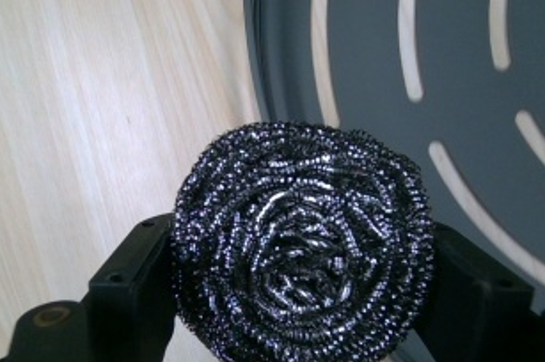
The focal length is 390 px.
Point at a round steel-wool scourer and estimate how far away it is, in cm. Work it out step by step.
Position in the image: (302, 229)
Edge pixels: (174, 254), (432, 254)
Span in pixels = 432 − 174 = 258 px
True span ≈ 4.5 cm
Distance = focal length × true span ÷ span in pixels = 390 × 4.5 ÷ 258 = 6.8 cm
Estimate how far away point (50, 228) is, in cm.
19.4
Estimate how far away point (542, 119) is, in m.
0.17
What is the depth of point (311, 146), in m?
0.07
